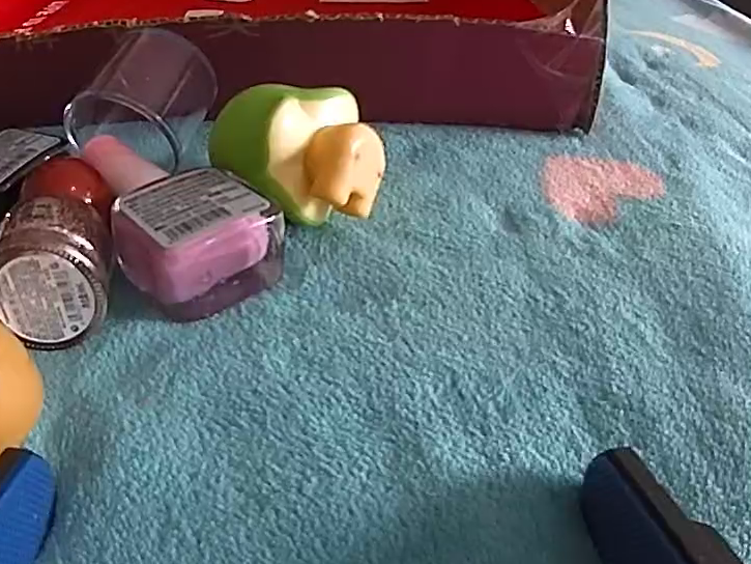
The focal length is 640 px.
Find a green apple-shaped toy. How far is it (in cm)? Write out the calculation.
Pixel: (301, 148)
Opposite edges: (209, 149), (385, 159)
Size in pixels = sqrt((385 - 209)^2 + (159 - 149)^2) = 176 px
Physical size ≈ 4.7 cm
Distance = focal length * physical size / size in pixels = 640 * 4.7 / 176 = 17.1 cm
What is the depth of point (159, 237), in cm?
13.9
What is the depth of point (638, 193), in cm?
19.2
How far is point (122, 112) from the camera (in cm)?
18.9
